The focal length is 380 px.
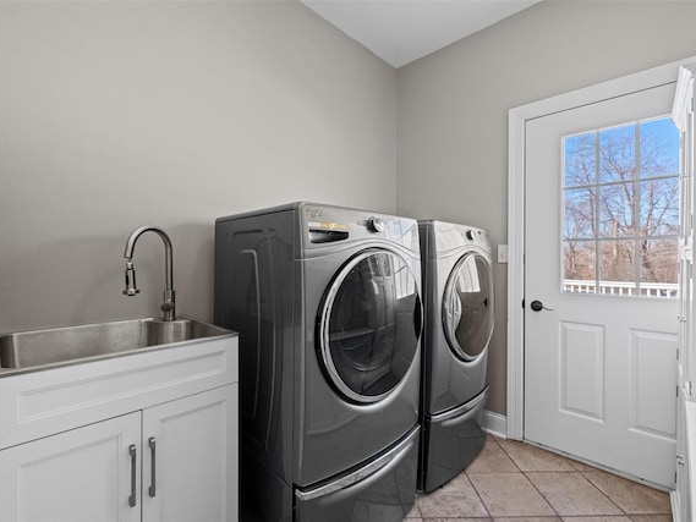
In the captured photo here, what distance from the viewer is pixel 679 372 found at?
66.9 inches

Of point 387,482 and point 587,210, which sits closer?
point 387,482

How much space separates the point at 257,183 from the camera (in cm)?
214

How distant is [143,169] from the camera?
5.56ft

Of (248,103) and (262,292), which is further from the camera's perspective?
(248,103)

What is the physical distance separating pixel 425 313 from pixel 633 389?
1.24 m

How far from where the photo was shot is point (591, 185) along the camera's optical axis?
2210 mm

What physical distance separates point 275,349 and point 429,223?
3.19 feet

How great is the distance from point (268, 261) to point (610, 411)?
6.76ft

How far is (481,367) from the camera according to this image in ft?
7.36

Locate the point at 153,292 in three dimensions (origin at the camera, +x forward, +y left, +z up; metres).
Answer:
(1.73, 0.89, -0.15)

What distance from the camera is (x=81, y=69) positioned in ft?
4.96

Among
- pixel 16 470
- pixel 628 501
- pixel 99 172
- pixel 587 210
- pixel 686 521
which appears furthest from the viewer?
pixel 587 210

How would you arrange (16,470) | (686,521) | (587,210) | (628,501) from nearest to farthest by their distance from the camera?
(16,470) < (686,521) < (628,501) < (587,210)

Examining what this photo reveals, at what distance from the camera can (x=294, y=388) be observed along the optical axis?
1.33 metres

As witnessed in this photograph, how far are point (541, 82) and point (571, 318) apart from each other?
1453 millimetres

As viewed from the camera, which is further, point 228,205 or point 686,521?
point 228,205

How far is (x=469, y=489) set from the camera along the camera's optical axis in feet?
6.33

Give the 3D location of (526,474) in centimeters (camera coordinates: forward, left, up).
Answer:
(206, -96, -115)

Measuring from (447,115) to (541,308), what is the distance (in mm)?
1498

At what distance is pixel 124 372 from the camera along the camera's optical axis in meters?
1.11

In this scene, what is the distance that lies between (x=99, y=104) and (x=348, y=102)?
1.62 metres

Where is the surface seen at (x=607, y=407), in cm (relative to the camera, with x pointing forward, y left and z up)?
(214, -145, -82)
